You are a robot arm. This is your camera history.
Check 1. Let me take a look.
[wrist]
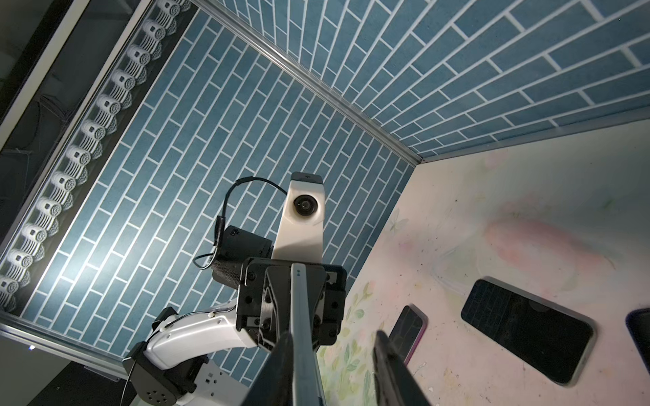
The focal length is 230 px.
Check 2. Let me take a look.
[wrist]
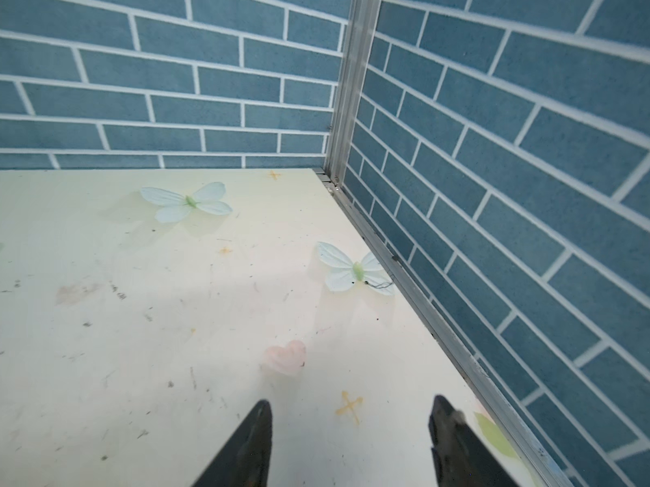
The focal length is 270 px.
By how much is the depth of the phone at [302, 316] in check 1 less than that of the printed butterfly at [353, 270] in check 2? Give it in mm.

234 millimetres.

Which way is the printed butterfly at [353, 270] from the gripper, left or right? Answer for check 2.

Right.

